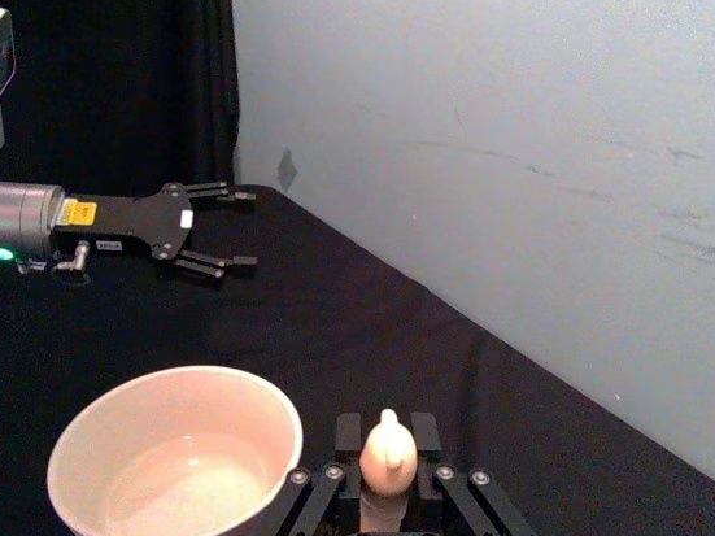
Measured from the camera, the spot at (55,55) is 84.5 cm away.
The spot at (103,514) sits 28.4 cm from the camera.
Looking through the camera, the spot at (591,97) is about 40.1 cm away.
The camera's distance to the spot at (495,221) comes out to 51.0 cm.
